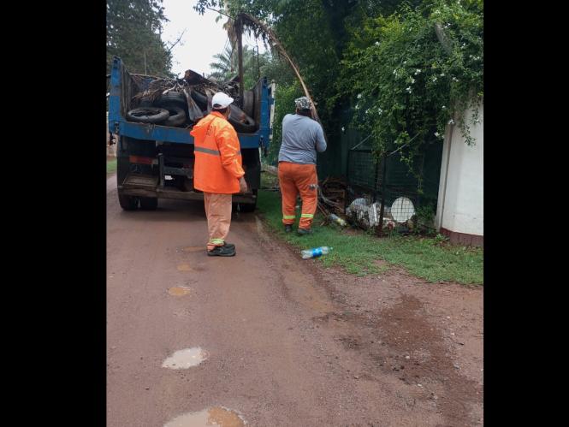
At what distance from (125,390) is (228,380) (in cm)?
57

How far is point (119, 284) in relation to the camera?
447cm

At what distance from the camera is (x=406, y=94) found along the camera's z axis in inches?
235

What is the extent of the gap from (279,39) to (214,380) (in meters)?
8.18

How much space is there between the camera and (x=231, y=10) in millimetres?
9682

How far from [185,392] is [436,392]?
1.44 meters

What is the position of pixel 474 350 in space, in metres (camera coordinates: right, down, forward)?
(1.32, 0.95, 3.33)

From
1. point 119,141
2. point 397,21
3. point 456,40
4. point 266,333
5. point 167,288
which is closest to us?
point 266,333

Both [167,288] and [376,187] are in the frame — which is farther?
[376,187]

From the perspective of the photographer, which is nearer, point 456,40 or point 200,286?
point 200,286

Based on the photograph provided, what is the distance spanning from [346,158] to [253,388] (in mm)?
7324

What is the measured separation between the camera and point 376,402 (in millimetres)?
2655

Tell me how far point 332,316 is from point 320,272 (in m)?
1.20

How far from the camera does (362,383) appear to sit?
2.85 m

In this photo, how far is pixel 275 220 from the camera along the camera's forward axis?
775 centimetres

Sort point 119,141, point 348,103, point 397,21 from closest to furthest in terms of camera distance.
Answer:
point 397,21
point 119,141
point 348,103

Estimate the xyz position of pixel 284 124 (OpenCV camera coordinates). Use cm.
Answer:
(0, -124, 674)

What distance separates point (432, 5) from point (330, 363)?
17.9 ft

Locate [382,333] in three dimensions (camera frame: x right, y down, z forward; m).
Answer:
(0.73, 0.90, 3.59)

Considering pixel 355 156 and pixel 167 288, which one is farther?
pixel 355 156

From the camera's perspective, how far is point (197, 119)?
766cm

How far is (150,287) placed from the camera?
4403 mm

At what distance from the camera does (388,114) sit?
6058 mm
